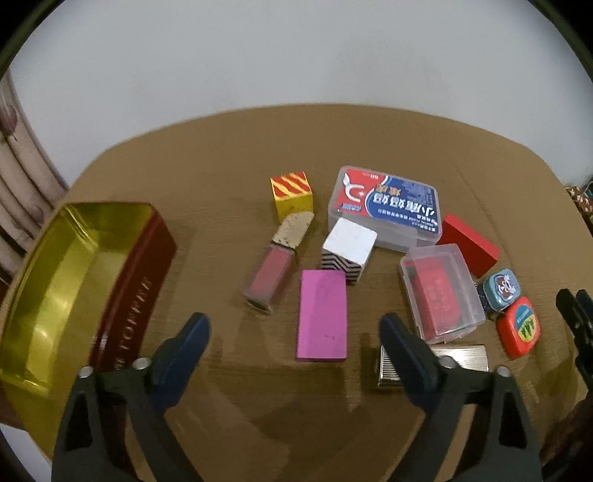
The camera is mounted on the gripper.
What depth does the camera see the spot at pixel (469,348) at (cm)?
The depth is 11.2 centimeters.
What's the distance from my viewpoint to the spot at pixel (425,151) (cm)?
It's roughly 25.0 centimeters from the lens.
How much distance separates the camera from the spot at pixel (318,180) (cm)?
About 21.7 centimeters.
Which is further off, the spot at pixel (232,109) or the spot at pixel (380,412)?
The spot at pixel (232,109) is the more distant one.
